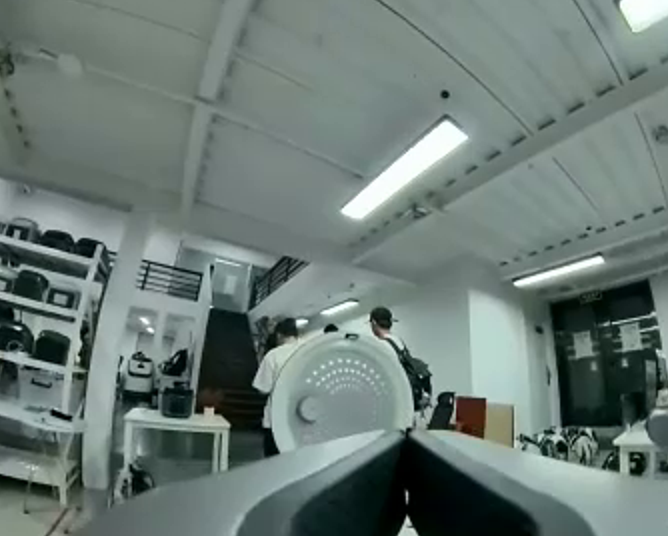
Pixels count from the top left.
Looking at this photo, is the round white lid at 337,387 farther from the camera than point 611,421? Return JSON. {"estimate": false}
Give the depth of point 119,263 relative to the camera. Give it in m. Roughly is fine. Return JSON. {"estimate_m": 2.8}
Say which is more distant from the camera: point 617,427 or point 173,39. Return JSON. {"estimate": "point 617,427"}
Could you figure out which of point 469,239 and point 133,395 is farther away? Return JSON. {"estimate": "point 133,395"}
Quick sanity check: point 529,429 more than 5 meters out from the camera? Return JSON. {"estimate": false}
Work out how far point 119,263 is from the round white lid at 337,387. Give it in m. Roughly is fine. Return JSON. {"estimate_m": 3.2}
